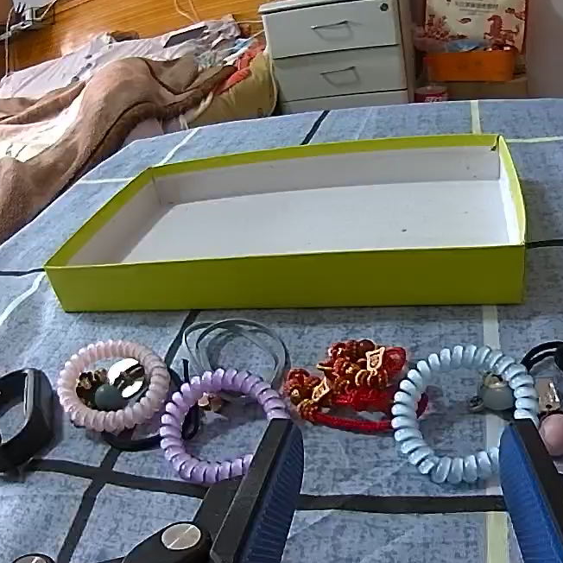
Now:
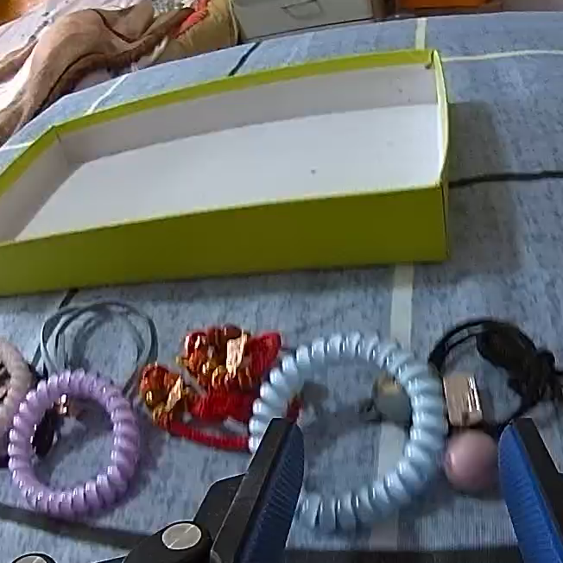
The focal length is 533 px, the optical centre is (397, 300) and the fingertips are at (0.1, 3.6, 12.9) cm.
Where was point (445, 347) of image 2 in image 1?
[528, 361]
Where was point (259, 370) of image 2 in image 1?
[396, 371]
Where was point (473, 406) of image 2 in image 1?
[554, 400]
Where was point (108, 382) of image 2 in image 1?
[259, 379]
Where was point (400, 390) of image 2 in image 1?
[504, 386]
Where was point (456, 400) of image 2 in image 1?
[541, 396]
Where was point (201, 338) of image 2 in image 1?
[342, 348]
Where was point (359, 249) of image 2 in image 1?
[453, 292]
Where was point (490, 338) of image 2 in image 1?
out of view
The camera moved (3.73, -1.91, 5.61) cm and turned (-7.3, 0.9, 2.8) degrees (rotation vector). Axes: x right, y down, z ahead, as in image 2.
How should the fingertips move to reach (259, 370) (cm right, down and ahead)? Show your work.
Same point in image 1: (396, 371)
Lens distortion: small
Corrected for the turn = (396, 371) rotated by (7.3, -0.9, -2.8) degrees = (389, 303)
Shift in x = 389 − 259 = 130 px
Pixels from centre = 389 − 397 = -8 px
Depth = (focal length × move right − pixels from centre × move ahead) ÷ shift = (533 × 3.73 − (-8) × 5.61) ÷ 130 = (1988.09 − (-44.88)) ÷ 130 = 2032.97 ÷ 130 = 15.6 cm
Right of the camera ≈ -4.2 cm
Down from the camera ≈ 2.1 cm
From the fingertips = (right, down, depth) − fingertips = (-4.2, 2.1, 15.6) − (0.1, 3.6, 12.9) = (-4.3, -1.5, 2.7) cm
If I closed now, would that point be between the fingertips? no
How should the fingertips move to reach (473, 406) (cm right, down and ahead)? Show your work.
Same point in image 1: (554, 400)
Lens distortion: small
Corrected for the turn = (554, 400) rotated by (7.3, -0.9, -2.8) degrees = (546, 323)
Shift in y = 323 − 406 = -83 px
Pixels from centre = 323 − 300 = 23 px
Depth = (focal length × move down − pixels from centre × move ahead) ÷ shift = (533 × (-1.91) − 23 × 5.61) ÷ (-83) = (-1018.03 − 129.03) ÷ (-83) = -1147.06 ÷ (-83) = 13.8 cm
Right of the camera = (x − centre x) × depth ÷ focal length = (473 − 397) × 13.8 ÷ 533 = 2.0 cm
Down from the camera = (y − centre y) × depth ÷ focal length = (406 − 300) × 13.8 ÷ 533 = 2.7 cm
From the fingertips = (right, down, depth) − fingertips = (2.0, 2.7, 13.8) − (0.1, 3.6, 12.9) = (1.9, -0.9, 0.9) cm
If I closed now, would that point be between the fingertips? maybe
